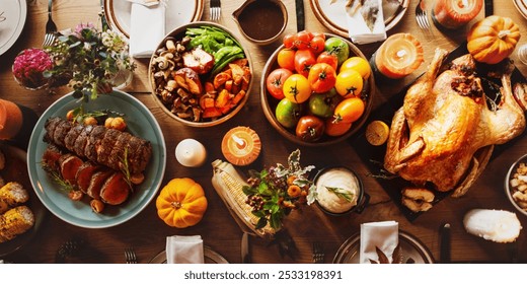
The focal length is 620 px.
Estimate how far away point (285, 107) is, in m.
1.228
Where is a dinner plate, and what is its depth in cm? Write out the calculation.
Location: (82, 207)
Endpoints: (48, 209), (152, 115)
Apparent size = √((152 - 48)² + (209 - 115)²) = 140 px
True size ≈ 29.4 cm
Distance = focal length × true size / apparent size = 620 × 29.4 / 140 = 130.2 cm
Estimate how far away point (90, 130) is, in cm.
125.4
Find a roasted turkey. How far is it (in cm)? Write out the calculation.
Location: (449, 124)
Endpoints: (392, 172), (511, 65)
Apparent size = √((511 - 392)² + (172 - 65)²) = 160 px
True size ≈ 31.4 cm
Distance = focal length × true size / apparent size = 620 × 31.4 / 160 = 121.7 cm
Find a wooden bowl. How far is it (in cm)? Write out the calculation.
Location: (291, 132)
Endpoints: (261, 101), (372, 101)
Apparent size = 372 - 261 = 111 px
True size ≈ 22.4 cm
Distance = focal length × true size / apparent size = 620 × 22.4 / 111 = 125.1 cm
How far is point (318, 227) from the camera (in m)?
1.307
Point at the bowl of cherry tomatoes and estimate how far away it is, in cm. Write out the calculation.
Location: (316, 88)
Endpoints: (297, 32), (334, 142)
Apparent size = √((334 - 297)² + (142 - 32)²) = 116 px
True size ≈ 22.9 cm
Distance = focal length × true size / apparent size = 620 × 22.9 / 116 = 122.4 cm
